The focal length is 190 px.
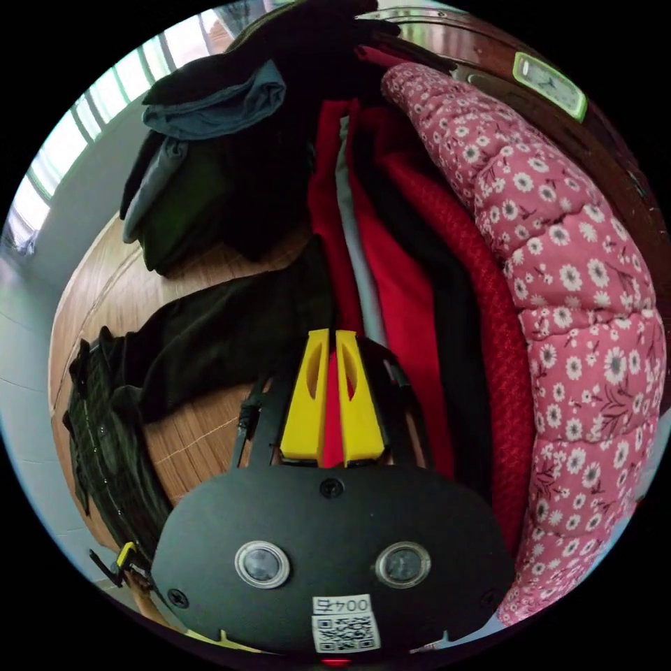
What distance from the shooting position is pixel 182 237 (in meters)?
0.277
